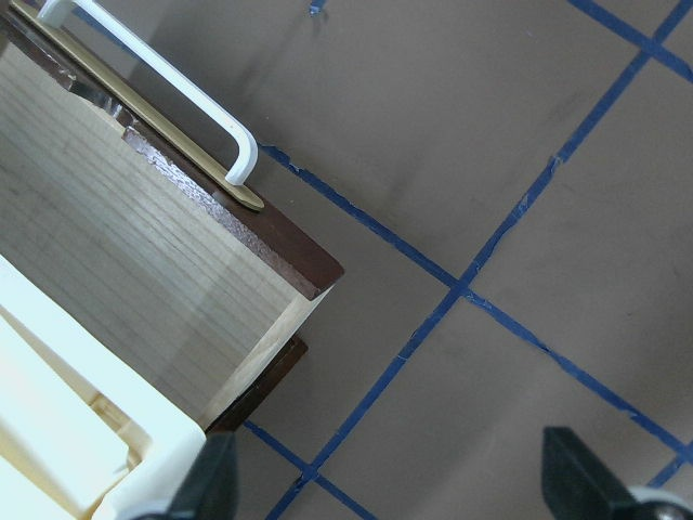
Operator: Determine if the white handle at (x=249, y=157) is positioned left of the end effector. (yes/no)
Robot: yes
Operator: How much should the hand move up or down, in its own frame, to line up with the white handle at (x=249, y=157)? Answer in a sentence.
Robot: The up/down offset of the white handle at (x=249, y=157) from the tool axis, in the gripper's frame, is 0.107 m up.
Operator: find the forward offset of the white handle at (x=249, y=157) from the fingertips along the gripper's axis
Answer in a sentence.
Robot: Only counting the approach direction, the white handle at (x=249, y=157) is forward of the fingertip plane by 0.150 m.
